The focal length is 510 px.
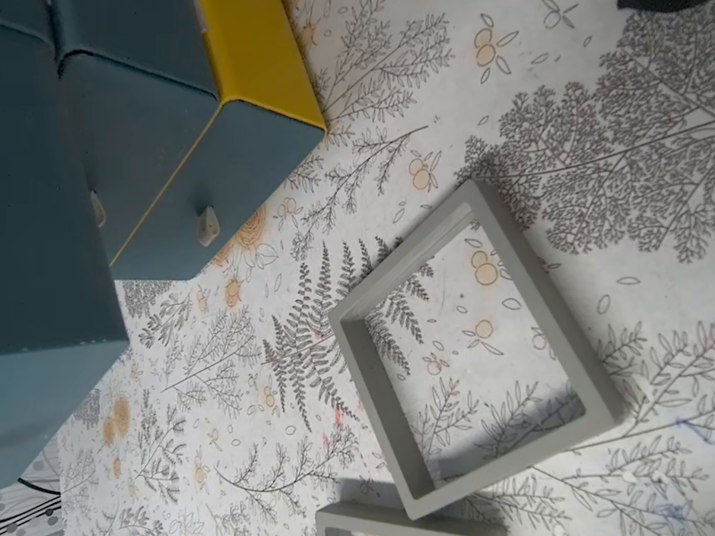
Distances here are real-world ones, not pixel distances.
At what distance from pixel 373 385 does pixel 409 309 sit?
4.2cm

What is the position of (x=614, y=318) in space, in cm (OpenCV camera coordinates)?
(10.1, 1.9, 20.3)

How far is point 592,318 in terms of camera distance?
20.9 centimetres

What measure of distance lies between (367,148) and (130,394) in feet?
1.188

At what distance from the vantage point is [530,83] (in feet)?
0.759

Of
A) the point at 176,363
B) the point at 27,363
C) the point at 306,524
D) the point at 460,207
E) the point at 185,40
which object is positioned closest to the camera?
the point at 27,363

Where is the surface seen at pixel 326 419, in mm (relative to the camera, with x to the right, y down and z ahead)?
(-19, 87, 310)

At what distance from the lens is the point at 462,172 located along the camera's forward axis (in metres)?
0.252

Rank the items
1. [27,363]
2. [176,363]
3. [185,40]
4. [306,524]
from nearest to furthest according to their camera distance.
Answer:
[27,363] → [185,40] → [306,524] → [176,363]

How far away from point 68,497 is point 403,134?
61.4 centimetres

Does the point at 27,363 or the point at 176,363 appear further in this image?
the point at 176,363

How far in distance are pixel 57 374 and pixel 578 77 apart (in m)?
0.224

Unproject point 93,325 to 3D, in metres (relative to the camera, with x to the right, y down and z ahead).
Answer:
(-0.084, 0.017, 0.159)

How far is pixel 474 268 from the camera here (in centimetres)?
24.6

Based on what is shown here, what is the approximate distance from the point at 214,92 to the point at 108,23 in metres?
0.052

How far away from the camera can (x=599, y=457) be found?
20.4 cm

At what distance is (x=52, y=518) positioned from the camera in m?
0.689

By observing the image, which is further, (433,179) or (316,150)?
(316,150)

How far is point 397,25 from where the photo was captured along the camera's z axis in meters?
0.284

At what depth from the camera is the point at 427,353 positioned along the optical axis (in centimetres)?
26.2

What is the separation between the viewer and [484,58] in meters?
0.247

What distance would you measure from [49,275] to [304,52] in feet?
0.754

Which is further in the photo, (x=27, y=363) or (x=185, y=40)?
(x=185, y=40)
